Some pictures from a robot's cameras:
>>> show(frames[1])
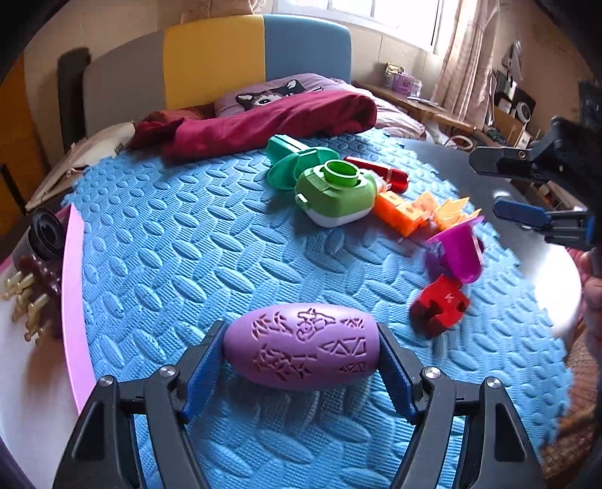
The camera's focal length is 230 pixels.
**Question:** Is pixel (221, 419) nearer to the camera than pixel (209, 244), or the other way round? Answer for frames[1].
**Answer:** pixel (221, 419)

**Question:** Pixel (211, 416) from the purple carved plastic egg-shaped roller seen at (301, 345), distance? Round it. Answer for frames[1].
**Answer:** 6 centimetres

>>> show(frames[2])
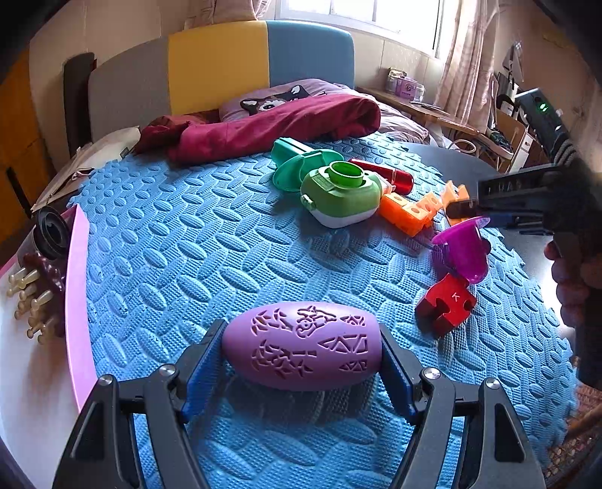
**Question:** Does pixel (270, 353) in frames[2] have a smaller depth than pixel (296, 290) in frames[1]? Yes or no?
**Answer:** yes

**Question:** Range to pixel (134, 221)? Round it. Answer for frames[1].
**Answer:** 17 centimetres

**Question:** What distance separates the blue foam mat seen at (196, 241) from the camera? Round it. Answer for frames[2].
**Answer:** 17 centimetres

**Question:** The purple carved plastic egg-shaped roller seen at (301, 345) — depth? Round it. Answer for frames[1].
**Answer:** 9 centimetres

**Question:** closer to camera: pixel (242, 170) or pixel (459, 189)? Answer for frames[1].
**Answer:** pixel (242, 170)

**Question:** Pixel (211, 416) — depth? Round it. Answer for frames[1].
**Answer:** 9 centimetres

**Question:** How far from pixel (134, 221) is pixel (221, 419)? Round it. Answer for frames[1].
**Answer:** 18 centimetres

